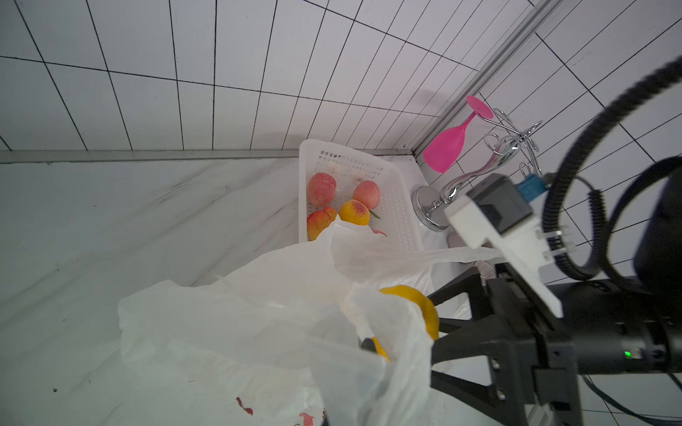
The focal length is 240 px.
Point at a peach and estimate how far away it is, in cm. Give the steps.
Pixel: (368, 194)
Edge pixels: (357, 186), (379, 201)
Apparent size = √((379 − 357)² + (201 − 186)²) = 27 px
Physical size ≈ 6.1 cm
Distance from the camera = focal length × physical size / apparent size = 240 × 6.1 / 27 = 54.2 cm
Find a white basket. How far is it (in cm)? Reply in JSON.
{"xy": [349, 164], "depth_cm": 55.7}
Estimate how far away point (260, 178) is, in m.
0.512
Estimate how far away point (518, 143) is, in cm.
54.6
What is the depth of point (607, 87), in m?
0.506
